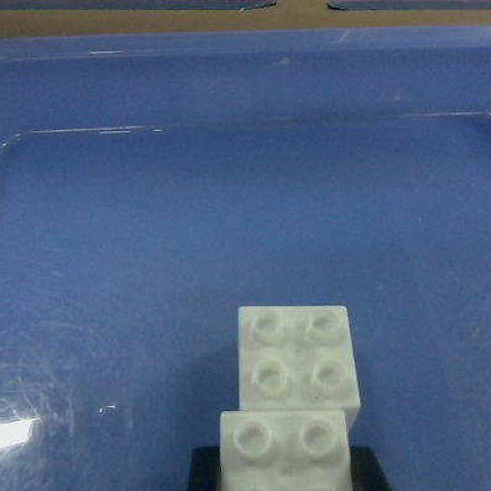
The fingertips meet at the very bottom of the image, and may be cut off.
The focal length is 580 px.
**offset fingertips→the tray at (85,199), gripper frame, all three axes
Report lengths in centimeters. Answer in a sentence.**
From the current fingertip position, the tray at (85,199) is reached by moving 7.1 cm to the left, 8.2 cm up and 6.8 cm forward.

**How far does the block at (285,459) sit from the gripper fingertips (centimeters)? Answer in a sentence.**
The gap between the jaw tips and the block at (285,459) is about 2.7 cm.

